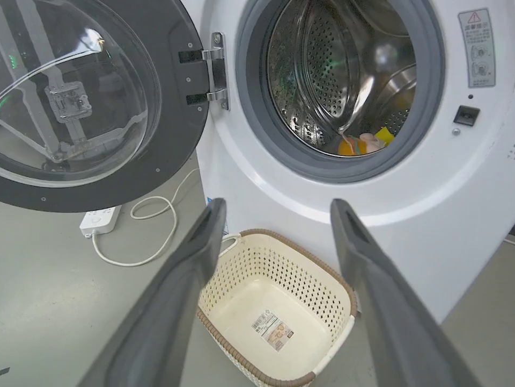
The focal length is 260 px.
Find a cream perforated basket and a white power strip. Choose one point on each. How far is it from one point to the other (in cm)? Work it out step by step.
Cream perforated basket: at (278, 307), depth ≈ 62.1 cm
White power strip: at (98, 221), depth ≈ 83.3 cm
Gap across the image ≈ 59.6 cm
Depth gap = 83.3 - 62.1 = 21.2 cm
Total distance = √(gap across the image² + depth gap²) = √(59.6² + 21.2²) = 63.3 cm
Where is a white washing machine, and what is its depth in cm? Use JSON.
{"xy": [397, 105], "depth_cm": 69.3}
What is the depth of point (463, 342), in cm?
54.9
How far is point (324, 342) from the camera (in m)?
0.550
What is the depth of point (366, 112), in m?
0.758
